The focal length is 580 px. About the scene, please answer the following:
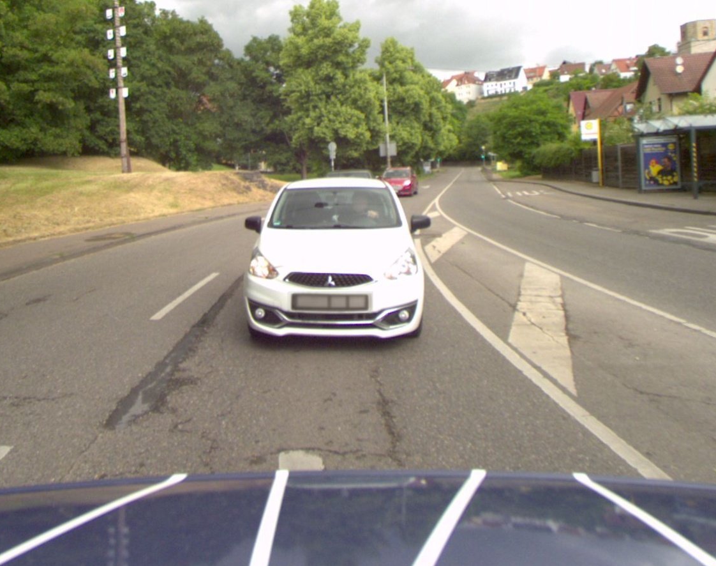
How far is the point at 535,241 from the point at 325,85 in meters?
33.4

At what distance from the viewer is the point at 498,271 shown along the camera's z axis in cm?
975

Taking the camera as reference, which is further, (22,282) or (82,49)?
(82,49)

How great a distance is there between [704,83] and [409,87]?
942 inches

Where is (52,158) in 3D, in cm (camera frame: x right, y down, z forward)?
(-2249, -879, 3898)

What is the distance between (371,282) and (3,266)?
27.7ft

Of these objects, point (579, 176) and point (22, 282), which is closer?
point (22, 282)

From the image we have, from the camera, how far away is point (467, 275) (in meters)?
9.48

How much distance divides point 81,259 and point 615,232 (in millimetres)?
12151

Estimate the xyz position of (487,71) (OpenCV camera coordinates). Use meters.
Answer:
(8.03, -13.53, 36.84)

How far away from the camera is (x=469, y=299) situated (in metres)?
7.81

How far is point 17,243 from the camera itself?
40.7ft

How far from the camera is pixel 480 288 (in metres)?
8.43

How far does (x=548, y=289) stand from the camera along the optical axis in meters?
8.34

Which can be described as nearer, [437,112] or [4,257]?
[4,257]

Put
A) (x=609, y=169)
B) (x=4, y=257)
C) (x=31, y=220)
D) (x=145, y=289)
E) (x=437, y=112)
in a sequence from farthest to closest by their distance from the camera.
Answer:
(x=437, y=112) > (x=609, y=169) > (x=31, y=220) > (x=4, y=257) > (x=145, y=289)

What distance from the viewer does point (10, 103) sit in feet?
107

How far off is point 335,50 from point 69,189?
83.1 ft

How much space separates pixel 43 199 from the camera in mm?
19029

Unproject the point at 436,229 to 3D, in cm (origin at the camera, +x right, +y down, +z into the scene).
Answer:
(194, -147, 1584)

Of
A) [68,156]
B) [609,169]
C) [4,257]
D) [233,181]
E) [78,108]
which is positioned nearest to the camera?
[4,257]

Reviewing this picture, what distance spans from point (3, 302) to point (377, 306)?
574 centimetres

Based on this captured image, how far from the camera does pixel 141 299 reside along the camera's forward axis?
7.82m
